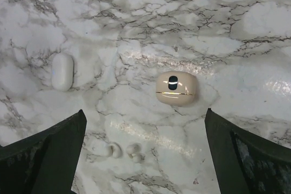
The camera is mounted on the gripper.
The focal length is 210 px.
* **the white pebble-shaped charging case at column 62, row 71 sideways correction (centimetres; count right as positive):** -15
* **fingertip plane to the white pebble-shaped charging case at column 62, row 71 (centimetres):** 17
